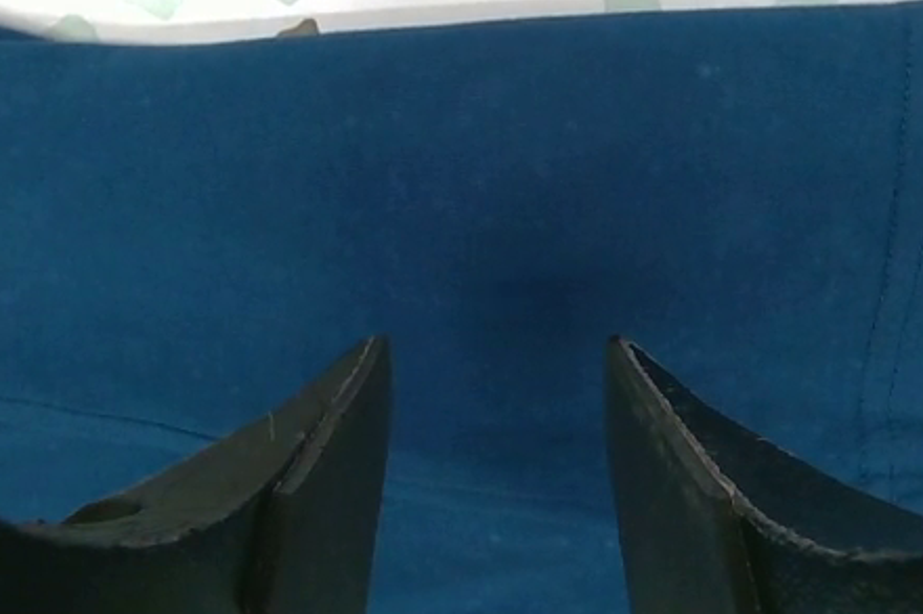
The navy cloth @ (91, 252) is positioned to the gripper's left.
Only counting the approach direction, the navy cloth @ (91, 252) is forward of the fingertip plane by 0.033 m.
